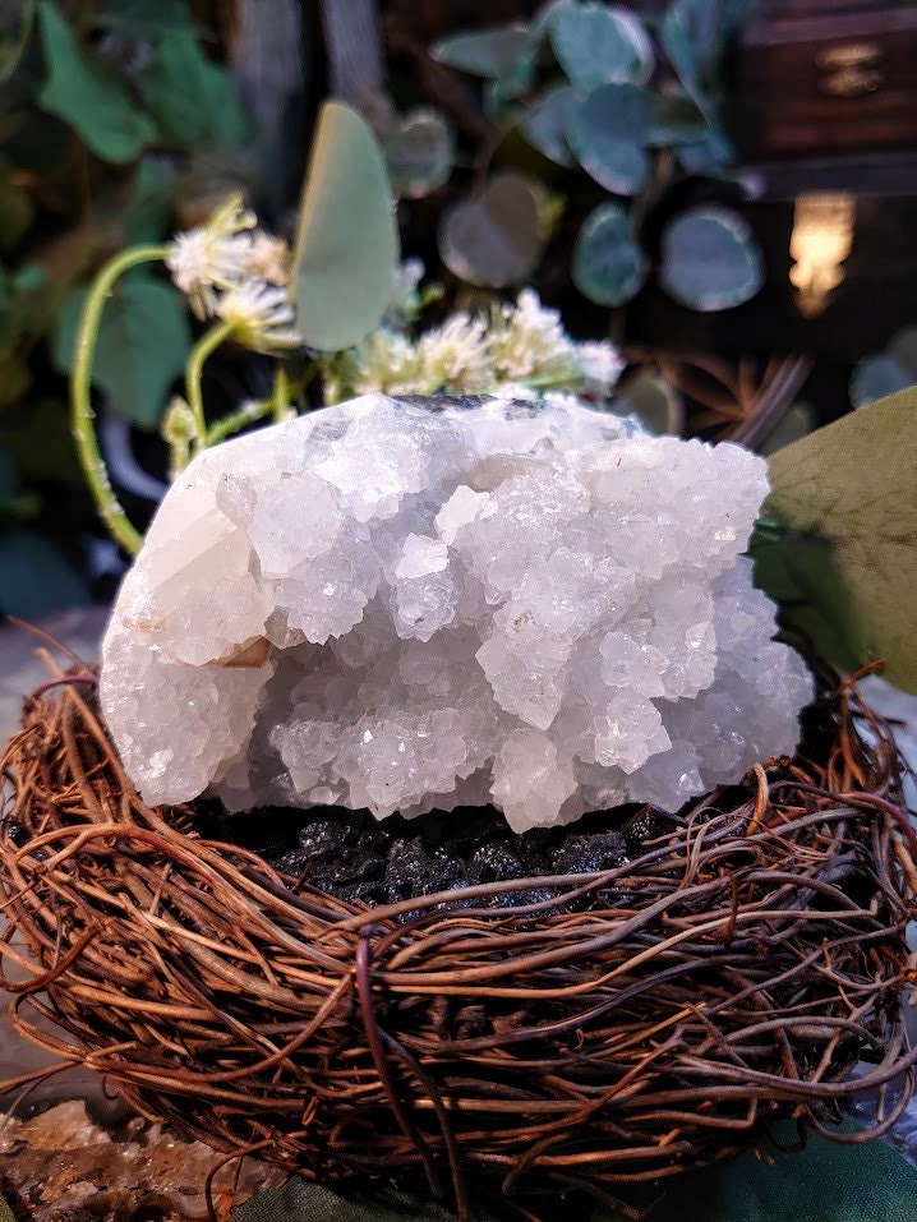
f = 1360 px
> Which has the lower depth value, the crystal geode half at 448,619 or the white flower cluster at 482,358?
crystal geode half
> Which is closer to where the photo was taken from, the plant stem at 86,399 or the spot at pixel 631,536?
spot at pixel 631,536
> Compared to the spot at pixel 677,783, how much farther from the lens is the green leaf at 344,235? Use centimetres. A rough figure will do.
5
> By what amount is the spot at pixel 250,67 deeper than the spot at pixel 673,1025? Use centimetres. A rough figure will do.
17
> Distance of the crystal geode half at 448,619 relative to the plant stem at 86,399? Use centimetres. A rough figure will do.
8
